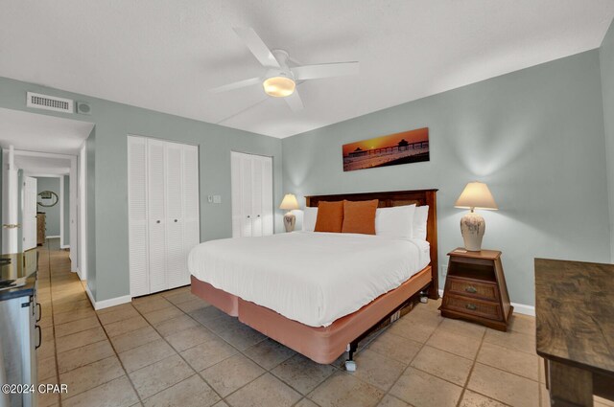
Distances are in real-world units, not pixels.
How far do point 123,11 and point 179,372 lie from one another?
256 centimetres

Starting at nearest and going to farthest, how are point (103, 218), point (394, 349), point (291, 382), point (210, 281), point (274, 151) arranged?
point (291, 382) < point (394, 349) < point (210, 281) < point (103, 218) < point (274, 151)

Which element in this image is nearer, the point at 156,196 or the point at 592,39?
the point at 592,39

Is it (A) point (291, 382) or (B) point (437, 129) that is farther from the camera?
(B) point (437, 129)

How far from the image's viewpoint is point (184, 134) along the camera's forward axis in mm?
3914

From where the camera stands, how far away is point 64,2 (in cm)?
171

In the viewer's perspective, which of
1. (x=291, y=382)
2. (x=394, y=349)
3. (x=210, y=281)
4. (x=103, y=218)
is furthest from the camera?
(x=103, y=218)

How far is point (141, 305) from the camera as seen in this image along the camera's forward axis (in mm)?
3158

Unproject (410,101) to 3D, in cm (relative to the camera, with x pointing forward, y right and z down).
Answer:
(348, 137, -135)

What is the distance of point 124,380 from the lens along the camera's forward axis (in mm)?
1793

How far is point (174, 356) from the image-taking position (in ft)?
6.77

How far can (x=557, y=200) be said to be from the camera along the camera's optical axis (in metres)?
2.52

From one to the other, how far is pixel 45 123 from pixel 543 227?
5.56 meters

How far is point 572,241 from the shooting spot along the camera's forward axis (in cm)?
245

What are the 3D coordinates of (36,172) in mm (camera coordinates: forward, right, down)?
(6863, -7087, -806)

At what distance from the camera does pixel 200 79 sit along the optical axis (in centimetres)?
279

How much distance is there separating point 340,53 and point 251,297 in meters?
2.22

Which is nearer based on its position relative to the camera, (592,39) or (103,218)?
(592,39)

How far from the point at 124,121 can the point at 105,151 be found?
0.47 meters

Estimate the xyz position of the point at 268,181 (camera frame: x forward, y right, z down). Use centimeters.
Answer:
(514, -76, -43)

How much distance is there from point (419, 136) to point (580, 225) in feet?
5.93

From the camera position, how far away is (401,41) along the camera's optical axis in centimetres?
218

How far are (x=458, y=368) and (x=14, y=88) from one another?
4756 mm
